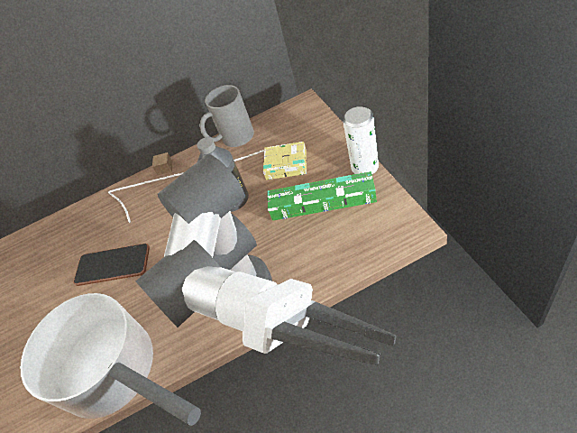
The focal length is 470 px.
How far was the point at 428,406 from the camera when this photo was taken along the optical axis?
4.289 feet

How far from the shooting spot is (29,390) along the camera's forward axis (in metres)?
0.676

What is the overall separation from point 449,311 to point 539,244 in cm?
39.4

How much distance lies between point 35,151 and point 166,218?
401mm

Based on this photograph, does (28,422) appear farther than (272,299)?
Yes

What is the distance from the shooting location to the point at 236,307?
48.0 centimetres

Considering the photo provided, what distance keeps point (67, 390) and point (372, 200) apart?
0.609m

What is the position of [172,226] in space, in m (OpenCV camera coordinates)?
(-0.137, 0.012, 0.556)

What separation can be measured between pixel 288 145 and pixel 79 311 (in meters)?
0.501

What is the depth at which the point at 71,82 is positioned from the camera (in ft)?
3.379

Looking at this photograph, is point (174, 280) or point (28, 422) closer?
point (174, 280)

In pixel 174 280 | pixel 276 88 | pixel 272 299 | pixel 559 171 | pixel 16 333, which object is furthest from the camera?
pixel 276 88

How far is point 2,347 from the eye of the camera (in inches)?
33.53

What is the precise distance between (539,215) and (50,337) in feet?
3.456

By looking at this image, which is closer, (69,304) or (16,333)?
(69,304)

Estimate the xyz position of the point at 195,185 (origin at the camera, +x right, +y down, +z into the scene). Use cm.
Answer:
(-11.0, -3.7, 55.2)

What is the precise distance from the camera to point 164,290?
512 millimetres

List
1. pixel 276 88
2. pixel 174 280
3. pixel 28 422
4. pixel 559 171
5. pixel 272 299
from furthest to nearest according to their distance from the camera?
pixel 276 88 > pixel 559 171 > pixel 28 422 > pixel 174 280 > pixel 272 299

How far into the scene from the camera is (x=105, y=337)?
2.659 feet

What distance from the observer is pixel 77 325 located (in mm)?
801

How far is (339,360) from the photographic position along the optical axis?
1443 mm

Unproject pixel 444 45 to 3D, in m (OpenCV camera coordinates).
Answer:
(0.376, -0.413, 1.135)

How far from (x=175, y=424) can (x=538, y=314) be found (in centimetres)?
111.7
